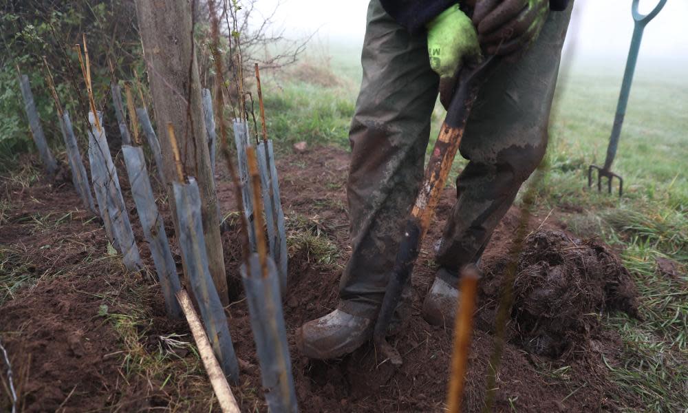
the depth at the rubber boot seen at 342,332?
1.337 metres
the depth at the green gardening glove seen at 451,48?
1.207 metres
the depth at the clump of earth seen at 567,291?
1.500 metres
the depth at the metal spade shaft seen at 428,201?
1.199 metres
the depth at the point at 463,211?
1.541 metres
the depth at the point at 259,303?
0.784 metres
